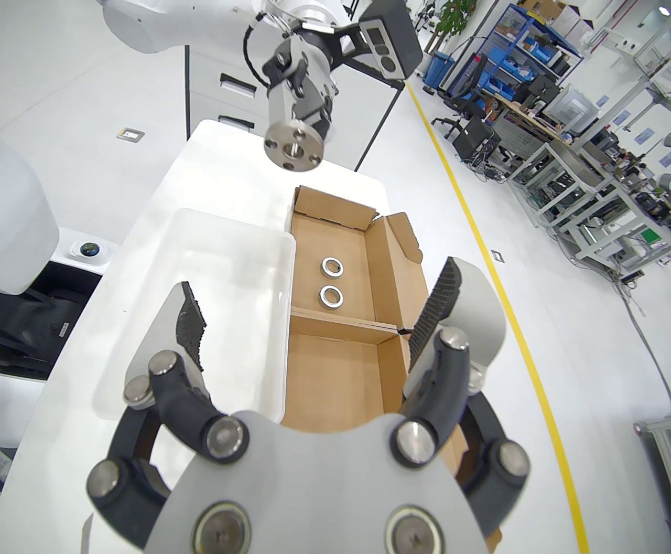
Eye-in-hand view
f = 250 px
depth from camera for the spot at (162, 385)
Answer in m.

~0.07 metres

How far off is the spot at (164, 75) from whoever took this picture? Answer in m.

~2.02 metres

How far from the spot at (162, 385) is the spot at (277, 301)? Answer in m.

~0.38 metres

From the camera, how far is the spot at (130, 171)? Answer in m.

~1.37 metres

